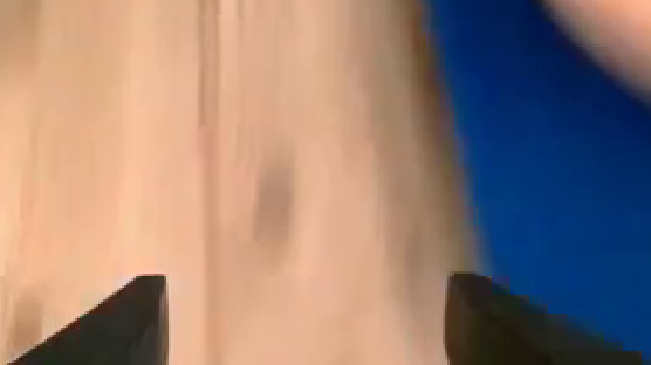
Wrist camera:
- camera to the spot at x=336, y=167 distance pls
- Around 32.9 centimetres.
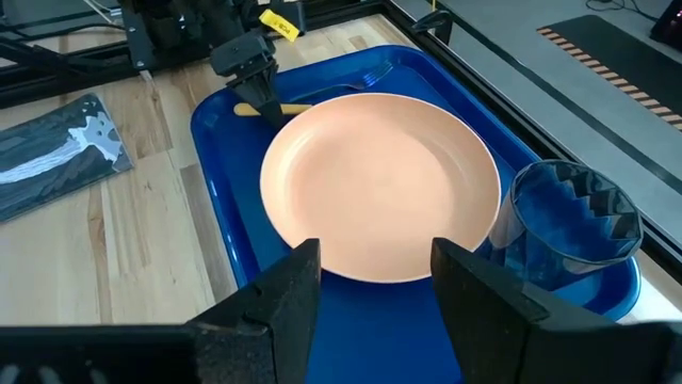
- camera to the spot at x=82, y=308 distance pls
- Around 31.2 centimetres.
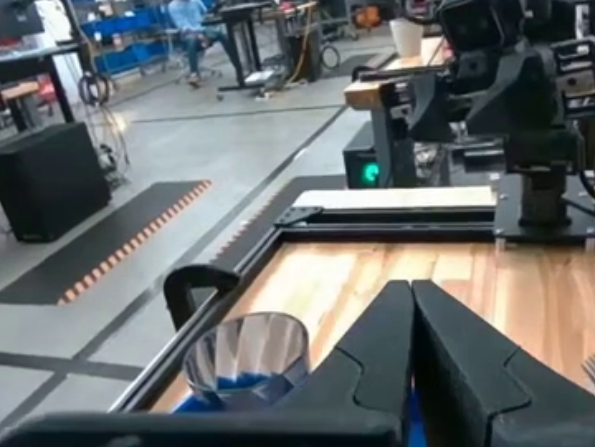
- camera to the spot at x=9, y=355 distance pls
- Around 229.8 centimetres.
